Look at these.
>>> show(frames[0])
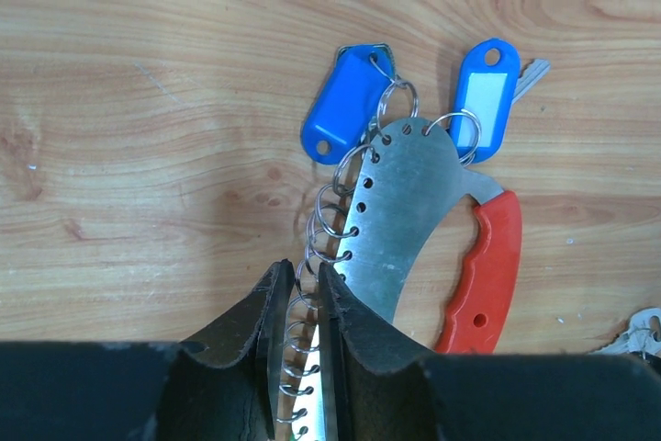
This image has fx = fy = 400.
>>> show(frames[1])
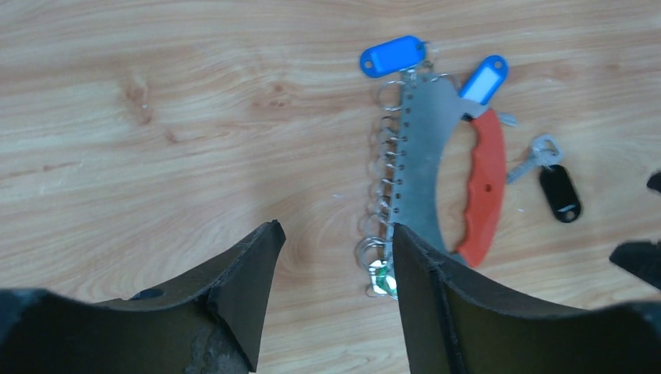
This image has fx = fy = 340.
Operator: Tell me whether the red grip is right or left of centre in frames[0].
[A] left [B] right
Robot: [B] right
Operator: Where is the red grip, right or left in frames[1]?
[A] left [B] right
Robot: [B] right
